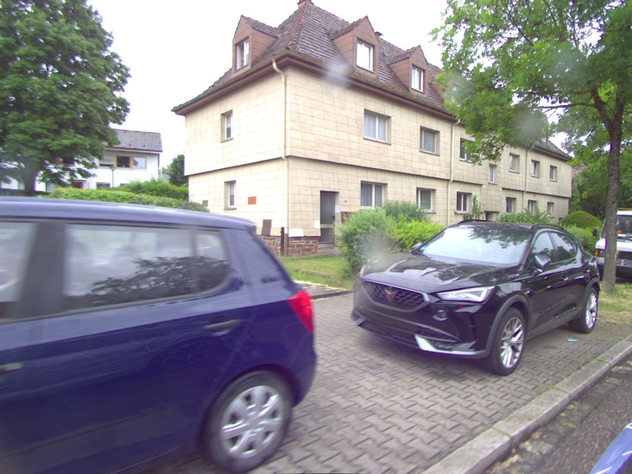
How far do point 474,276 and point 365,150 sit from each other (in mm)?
11578

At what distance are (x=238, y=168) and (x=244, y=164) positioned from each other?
42 centimetres

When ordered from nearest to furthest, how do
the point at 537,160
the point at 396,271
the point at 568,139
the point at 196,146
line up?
the point at 396,271 → the point at 568,139 → the point at 196,146 → the point at 537,160

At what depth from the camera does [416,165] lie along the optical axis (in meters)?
17.1

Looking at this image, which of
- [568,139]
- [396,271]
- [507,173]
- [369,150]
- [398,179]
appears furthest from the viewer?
[507,173]

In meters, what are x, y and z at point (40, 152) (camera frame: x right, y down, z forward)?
(-15.92, -4.71, 22.96)

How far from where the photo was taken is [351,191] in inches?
575

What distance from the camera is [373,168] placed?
50.6 feet

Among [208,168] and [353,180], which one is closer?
[353,180]

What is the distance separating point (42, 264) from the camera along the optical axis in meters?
1.60

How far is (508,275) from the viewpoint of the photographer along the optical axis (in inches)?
150

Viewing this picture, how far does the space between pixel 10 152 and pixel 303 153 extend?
18950 mm

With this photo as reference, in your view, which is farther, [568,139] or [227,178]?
[227,178]

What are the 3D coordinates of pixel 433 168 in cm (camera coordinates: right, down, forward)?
(543, -301, 1789)

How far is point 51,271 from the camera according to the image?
5.56ft

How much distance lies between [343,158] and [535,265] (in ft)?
33.8

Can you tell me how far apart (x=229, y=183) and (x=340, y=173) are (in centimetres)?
490

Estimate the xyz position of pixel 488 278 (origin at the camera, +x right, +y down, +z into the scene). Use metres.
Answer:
(1.73, 0.40, 3.88)

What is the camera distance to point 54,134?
24.3 m

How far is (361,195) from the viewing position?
15614 mm

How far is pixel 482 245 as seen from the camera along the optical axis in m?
5.12

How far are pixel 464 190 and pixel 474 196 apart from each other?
1025 mm

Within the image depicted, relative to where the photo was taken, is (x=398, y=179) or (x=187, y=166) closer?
(x=398, y=179)
